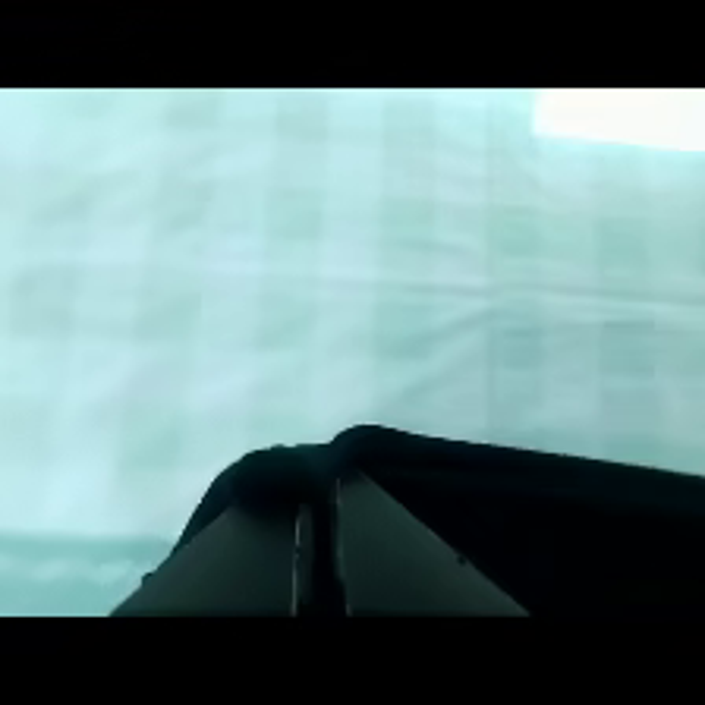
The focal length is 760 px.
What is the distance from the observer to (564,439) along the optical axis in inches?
19.03

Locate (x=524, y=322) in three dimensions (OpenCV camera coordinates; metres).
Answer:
(0.129, -0.028, 0.498)

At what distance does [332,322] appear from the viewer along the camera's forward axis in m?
0.488

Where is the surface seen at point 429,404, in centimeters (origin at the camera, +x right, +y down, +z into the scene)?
(6.4, 2.5, 48.1)

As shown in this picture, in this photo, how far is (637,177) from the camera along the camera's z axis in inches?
20.64

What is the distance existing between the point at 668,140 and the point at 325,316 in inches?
10.87

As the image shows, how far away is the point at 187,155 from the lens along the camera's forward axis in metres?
0.502

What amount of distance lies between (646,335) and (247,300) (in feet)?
0.870

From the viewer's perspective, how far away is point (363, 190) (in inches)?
20.05

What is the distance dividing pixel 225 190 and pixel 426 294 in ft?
0.491

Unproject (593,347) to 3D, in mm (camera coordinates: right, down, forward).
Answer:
(174, -11, 498)

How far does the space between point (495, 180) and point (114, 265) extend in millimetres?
260

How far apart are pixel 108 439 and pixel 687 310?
38.6 cm

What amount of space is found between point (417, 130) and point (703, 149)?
20.3 cm

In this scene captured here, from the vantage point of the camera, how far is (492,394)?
48.6 centimetres

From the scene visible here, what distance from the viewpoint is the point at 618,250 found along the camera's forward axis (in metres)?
0.513

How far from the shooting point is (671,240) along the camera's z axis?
1.697ft

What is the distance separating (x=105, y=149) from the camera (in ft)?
1.636
